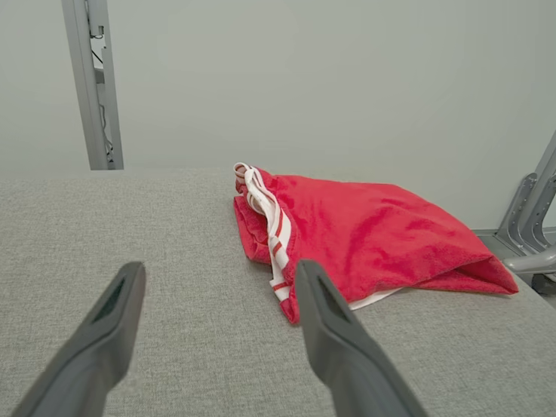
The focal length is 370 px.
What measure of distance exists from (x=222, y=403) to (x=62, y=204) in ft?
0.857

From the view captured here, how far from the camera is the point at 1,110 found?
0.625 m

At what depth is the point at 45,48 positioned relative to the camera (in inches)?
23.96

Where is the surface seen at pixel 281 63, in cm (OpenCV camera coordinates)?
(0.2, -27.7, 74.6)

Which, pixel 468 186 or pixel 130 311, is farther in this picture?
pixel 468 186

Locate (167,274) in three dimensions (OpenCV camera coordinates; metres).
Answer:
(-0.082, 0.048, 0.265)

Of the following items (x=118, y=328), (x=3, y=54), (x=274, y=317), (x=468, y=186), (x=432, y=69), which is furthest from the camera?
(x=468, y=186)

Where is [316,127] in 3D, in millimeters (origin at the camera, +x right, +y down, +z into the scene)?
(76, -170, 826)

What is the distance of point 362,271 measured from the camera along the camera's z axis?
0.280 metres

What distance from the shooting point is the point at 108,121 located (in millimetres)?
705

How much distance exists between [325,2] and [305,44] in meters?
0.075

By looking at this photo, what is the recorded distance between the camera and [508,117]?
93.5cm

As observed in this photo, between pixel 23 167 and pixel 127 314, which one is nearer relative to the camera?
pixel 127 314

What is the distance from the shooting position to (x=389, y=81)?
0.821m

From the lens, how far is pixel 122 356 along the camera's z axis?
0.254ft

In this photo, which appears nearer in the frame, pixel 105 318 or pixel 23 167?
pixel 105 318

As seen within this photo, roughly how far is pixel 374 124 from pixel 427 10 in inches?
8.74

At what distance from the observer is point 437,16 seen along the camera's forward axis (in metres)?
0.785

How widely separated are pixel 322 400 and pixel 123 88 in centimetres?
66.9

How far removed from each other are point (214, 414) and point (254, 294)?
0.306 ft

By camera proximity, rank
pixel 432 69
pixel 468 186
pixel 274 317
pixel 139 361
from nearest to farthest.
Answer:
pixel 139 361 → pixel 274 317 → pixel 432 69 → pixel 468 186

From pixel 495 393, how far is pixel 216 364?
0.166 meters

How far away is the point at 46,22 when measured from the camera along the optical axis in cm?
59.3
